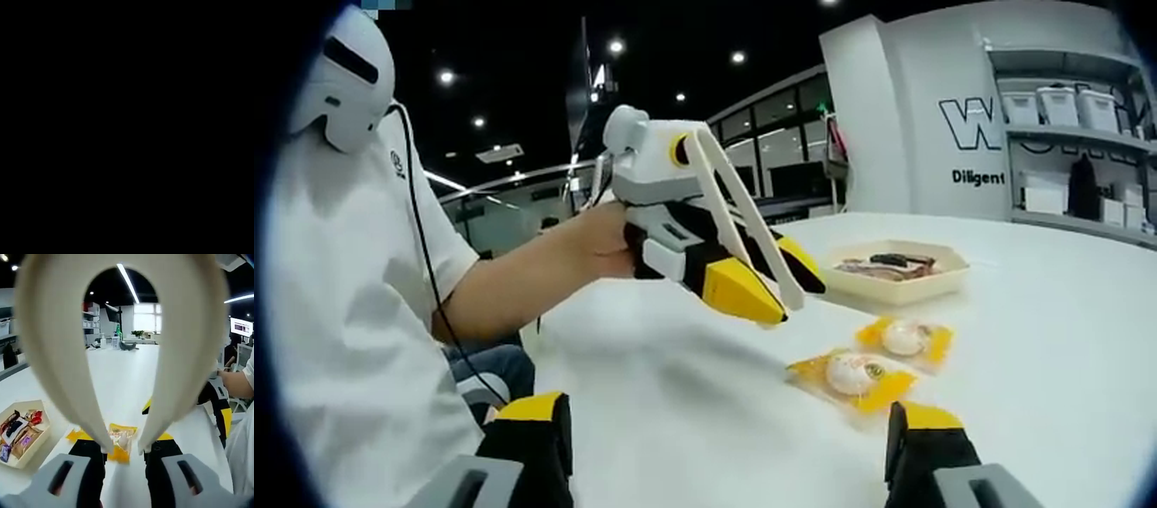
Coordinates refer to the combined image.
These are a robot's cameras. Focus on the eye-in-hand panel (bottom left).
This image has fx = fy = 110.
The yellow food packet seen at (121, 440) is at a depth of 15.3 cm.
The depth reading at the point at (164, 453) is 6.1 cm.
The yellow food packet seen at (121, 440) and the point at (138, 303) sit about 526.4 cm from each other.
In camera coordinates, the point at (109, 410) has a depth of 25.0 cm.
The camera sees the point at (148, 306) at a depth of 407.5 cm.
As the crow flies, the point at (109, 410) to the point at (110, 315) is 189.0 cm.
